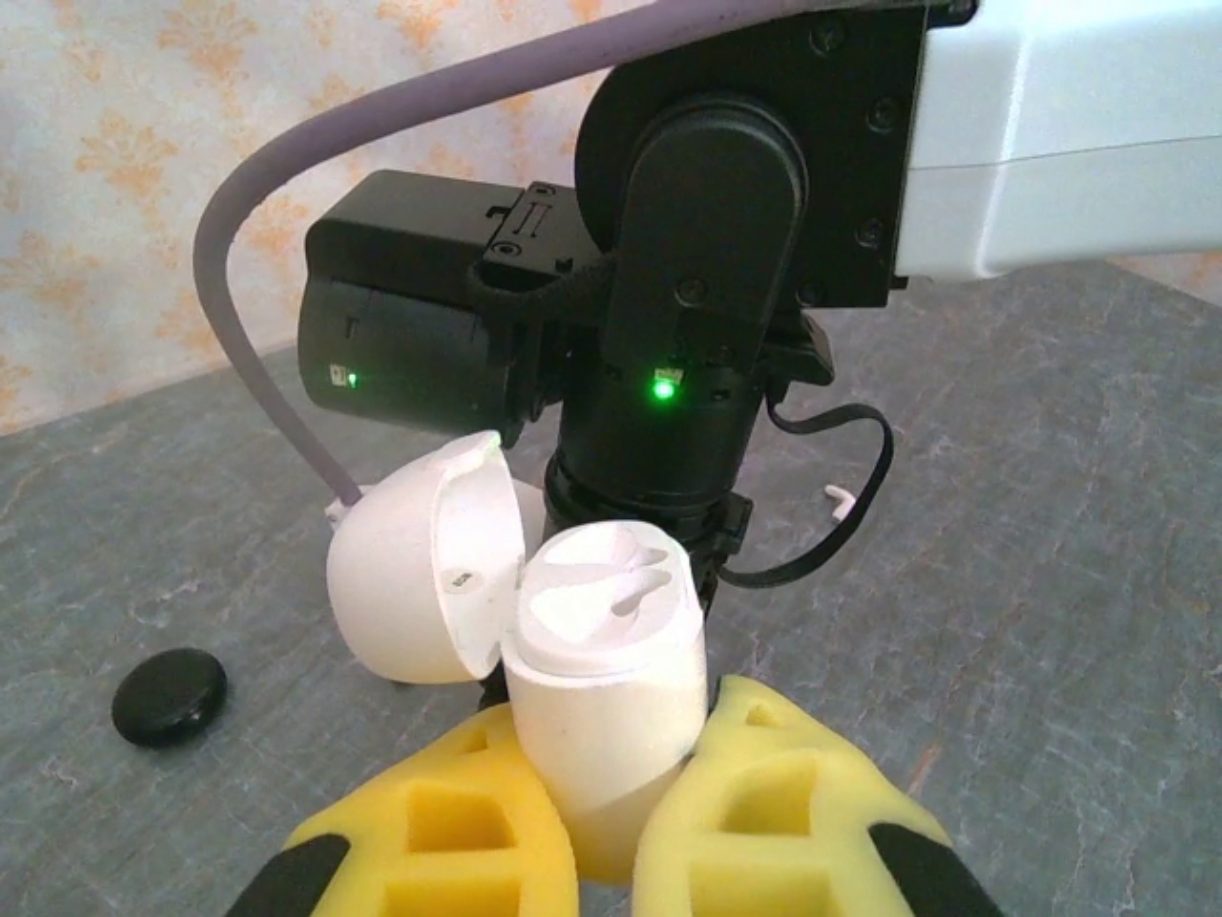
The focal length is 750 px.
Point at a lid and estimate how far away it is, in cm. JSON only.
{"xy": [426, 558], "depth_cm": 6.8}
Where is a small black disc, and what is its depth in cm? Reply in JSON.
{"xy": [172, 696], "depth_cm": 34.9}
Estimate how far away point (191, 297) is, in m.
0.56
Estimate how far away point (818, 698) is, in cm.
36.6
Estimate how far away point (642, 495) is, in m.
0.21
